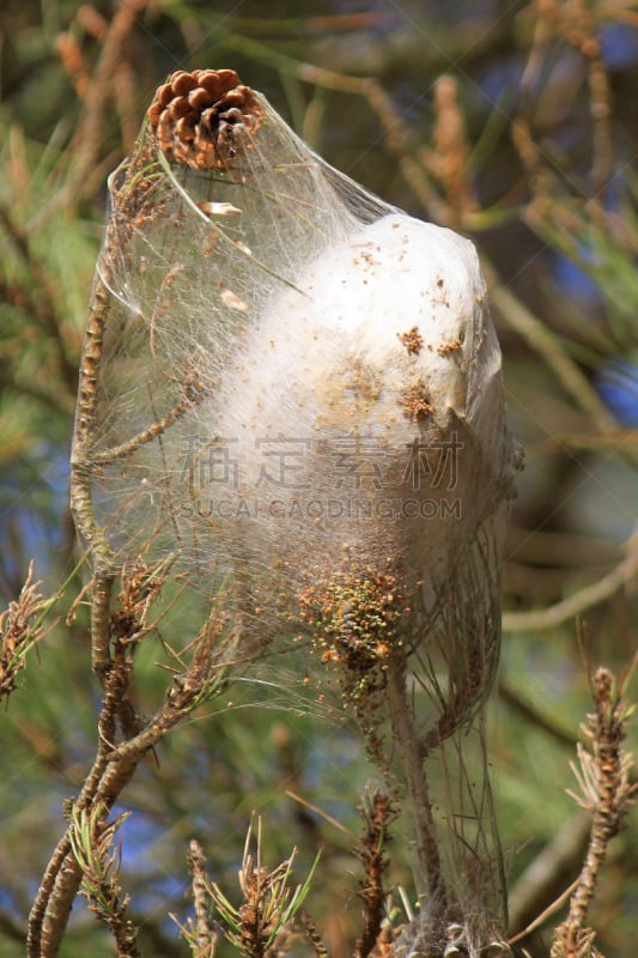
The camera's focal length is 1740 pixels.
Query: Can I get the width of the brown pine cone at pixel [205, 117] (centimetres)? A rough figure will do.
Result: 4 cm or so.
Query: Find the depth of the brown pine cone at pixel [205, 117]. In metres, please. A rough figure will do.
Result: It's about 0.68 m away.
